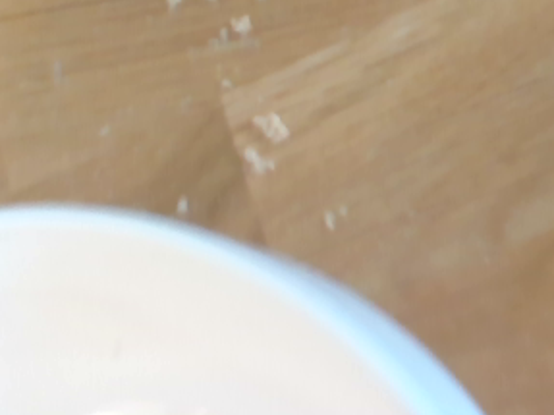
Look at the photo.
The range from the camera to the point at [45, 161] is 9.7in.
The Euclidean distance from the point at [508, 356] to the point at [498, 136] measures 1.6in.
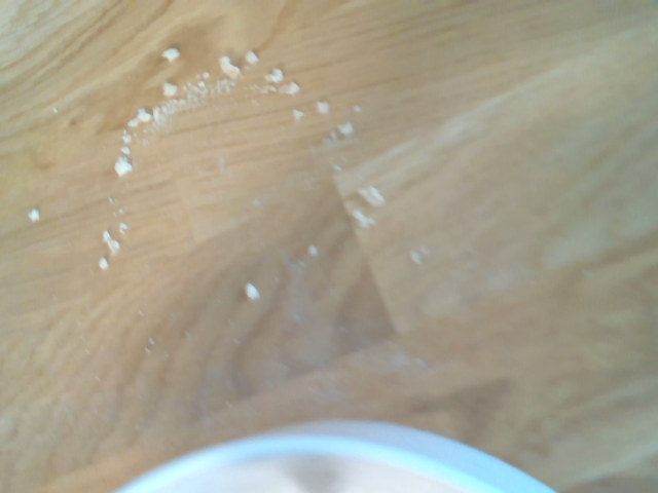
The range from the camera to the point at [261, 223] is 7.6in.
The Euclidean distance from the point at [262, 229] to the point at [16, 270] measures 3.6in.
